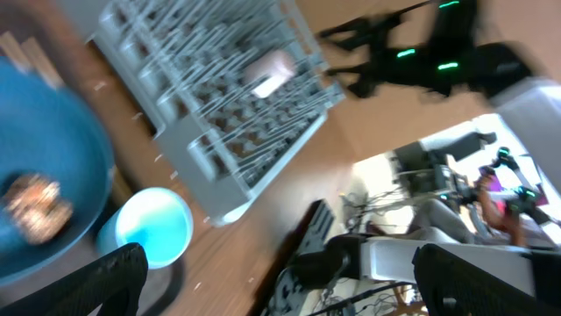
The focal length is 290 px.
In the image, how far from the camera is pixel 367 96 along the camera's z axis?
0.47m

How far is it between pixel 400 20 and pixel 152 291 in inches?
20.59

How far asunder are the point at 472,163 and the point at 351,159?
2.75 m

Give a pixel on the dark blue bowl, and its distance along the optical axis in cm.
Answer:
(44, 150), 30.5 cm

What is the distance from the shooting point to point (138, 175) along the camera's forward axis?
37.7 centimetres

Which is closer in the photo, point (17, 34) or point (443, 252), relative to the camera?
point (443, 252)

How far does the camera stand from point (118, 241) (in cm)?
26.4

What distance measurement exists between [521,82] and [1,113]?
0.57 metres

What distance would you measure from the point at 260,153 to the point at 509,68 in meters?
0.39

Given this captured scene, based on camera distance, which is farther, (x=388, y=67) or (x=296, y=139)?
(x=296, y=139)

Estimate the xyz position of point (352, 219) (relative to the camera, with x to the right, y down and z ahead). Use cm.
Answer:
(64.4, 56.4, 261.5)

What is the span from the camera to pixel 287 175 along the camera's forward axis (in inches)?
25.08

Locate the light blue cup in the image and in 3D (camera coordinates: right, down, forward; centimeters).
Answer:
(150, 229), at (-15.6, 8.4, 33.5)

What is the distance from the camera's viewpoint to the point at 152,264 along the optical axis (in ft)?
0.90

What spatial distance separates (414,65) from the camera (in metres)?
0.41

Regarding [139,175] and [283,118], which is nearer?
[139,175]

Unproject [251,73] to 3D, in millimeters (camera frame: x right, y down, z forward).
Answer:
(-64, -172, 577)

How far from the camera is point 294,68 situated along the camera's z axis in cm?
73.0

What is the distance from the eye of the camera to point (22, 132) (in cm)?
29.6
